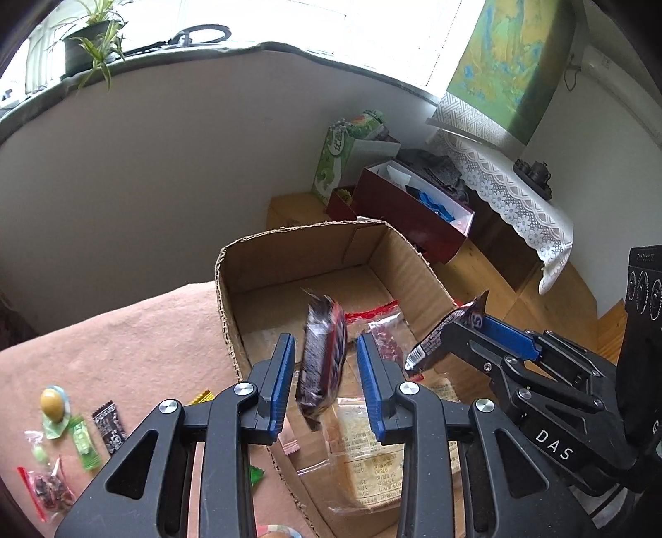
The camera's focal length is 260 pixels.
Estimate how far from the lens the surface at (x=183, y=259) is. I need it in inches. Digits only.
27.2
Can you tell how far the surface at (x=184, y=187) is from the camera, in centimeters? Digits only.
52.7
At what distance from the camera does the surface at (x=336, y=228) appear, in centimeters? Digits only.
22.3
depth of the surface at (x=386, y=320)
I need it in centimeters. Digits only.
19.5
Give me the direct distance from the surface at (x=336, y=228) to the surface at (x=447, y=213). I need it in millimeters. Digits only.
574
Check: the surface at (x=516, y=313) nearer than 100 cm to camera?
Yes
